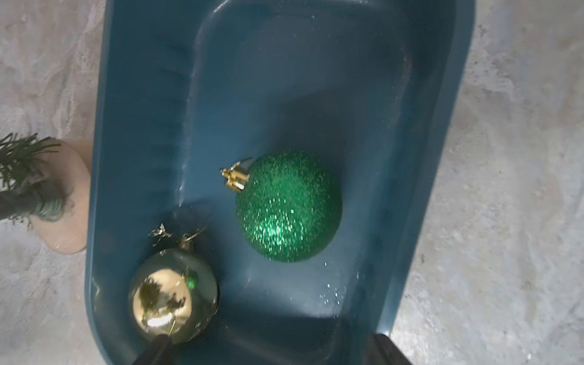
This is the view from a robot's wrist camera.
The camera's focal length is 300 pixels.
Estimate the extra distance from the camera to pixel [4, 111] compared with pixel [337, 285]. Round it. About 10 centimetres
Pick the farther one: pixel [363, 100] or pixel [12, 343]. Pixel [12, 343]
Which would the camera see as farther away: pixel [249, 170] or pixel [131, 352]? Pixel [131, 352]
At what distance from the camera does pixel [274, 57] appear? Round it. About 19 centimetres
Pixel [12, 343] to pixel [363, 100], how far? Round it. About 46 centimetres
